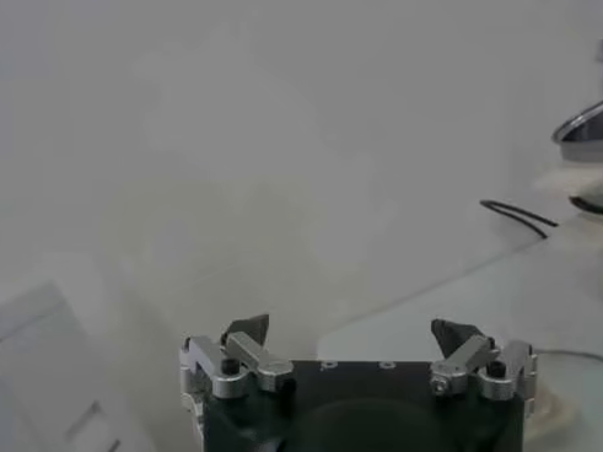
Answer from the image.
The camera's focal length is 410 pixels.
> Is it the case that the spot at pixel <98, 366> is closer to the camera than the spot at pixel <547, 421>?
(a) No
(b) Yes
a
> the depth at the spot at pixel <403, 118>?
(a) 190.1 centimetres
(b) 321.8 centimetres
(c) 112.3 centimetres
(d) 66.3 centimetres
d
> Estimate how far the spot at pixel <552, 161> lies from the spot at pixel <394, 237> in the physical scene.
(a) 19.1 centimetres
(b) 30.0 centimetres
b
> Report the point-to-point distance between the spot at pixel <403, 118> and the spot at pixel <547, 421>.
(a) 28.7 centimetres
(b) 48.5 centimetres
b
> So how far away from us is the spot at pixel <394, 237> in this picture?
(a) 126.9 centimetres
(b) 71.1 centimetres
b
> The spot at pixel <423, 318>: less than 30 centimetres from camera?
(a) No
(b) Yes
a
> What's the camera's distance to the spot at pixel <145, 139>?
(a) 33.3 centimetres
(b) 69.9 centimetres
b
> Tell me the distance from the viewpoint to the spot at pixel <552, 161>.
(a) 66.4 centimetres
(b) 39.9 centimetres
a
